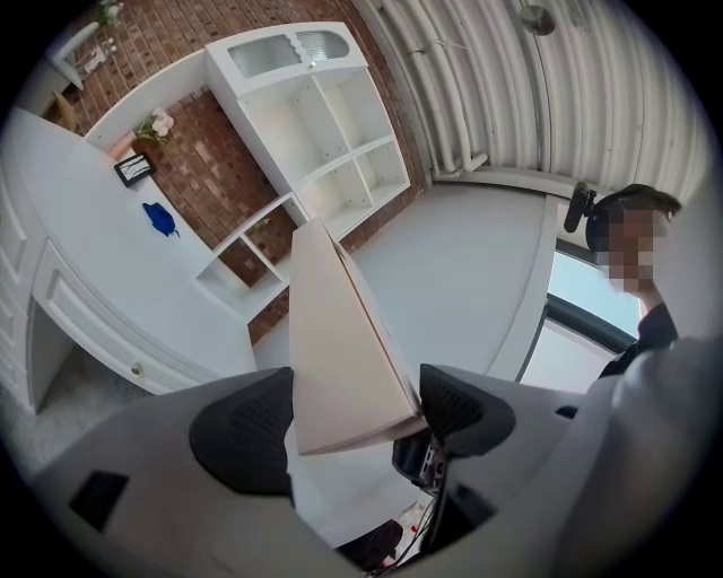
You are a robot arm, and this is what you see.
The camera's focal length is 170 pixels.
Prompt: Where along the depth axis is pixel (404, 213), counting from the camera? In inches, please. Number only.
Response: 53

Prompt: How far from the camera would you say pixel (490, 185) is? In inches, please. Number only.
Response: 48

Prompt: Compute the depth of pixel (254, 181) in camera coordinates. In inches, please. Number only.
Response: 27

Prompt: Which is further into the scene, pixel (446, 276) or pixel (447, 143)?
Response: pixel (447, 143)

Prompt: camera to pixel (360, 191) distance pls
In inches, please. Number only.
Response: 31

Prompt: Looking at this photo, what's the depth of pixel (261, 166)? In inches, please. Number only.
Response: 24

